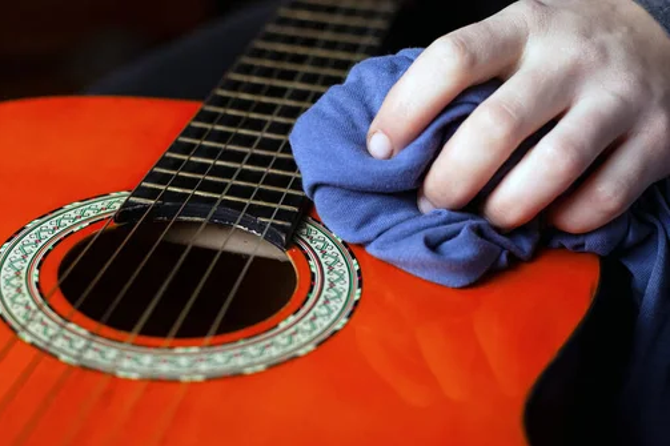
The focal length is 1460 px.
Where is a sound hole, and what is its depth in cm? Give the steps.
Pixel: (179, 288)
Opposite edges: (61, 277), (296, 280)
Span in pixels = sqrt((296 - 61)**2 + (280 - 277)**2) = 235 px
Physical span ~ 8.6 cm
Depth = focal length * physical span / span in pixels = 1460 * 8.6 / 235 = 53.4 cm
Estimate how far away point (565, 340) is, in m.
0.473
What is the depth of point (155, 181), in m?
0.549
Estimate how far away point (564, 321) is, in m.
0.481
